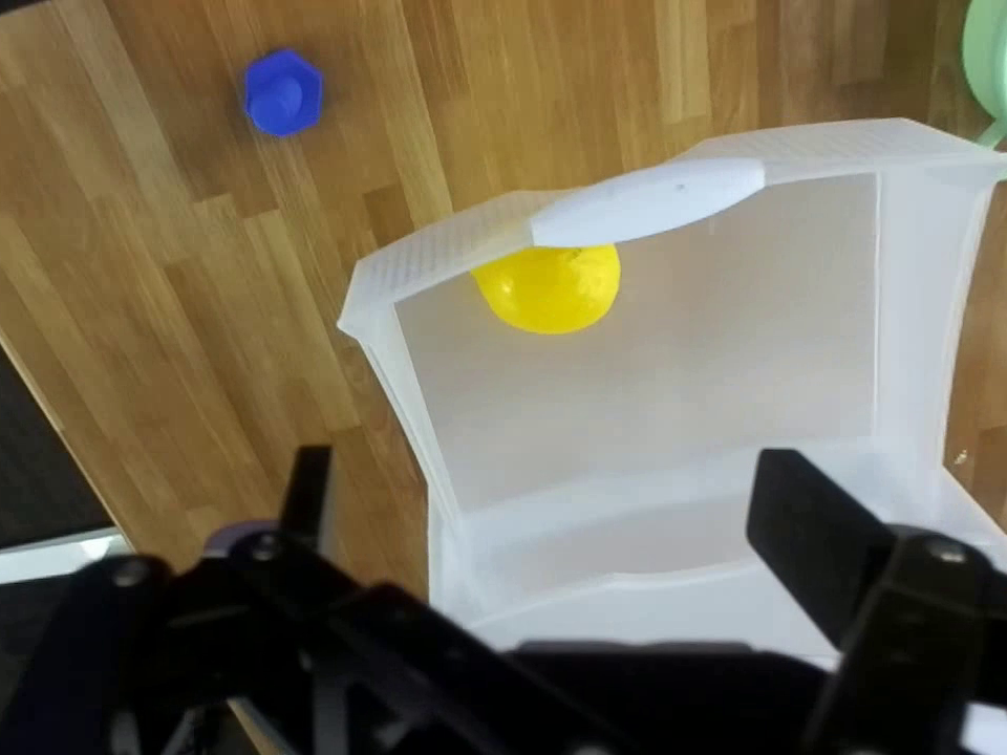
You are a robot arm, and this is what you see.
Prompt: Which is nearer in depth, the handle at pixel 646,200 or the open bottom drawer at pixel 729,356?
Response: The handle.

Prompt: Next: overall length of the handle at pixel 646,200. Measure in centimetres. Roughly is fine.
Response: 9 centimetres.

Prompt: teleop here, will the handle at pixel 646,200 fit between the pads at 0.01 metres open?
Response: No.

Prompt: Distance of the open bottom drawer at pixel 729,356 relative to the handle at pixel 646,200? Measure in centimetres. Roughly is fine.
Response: 15 centimetres.

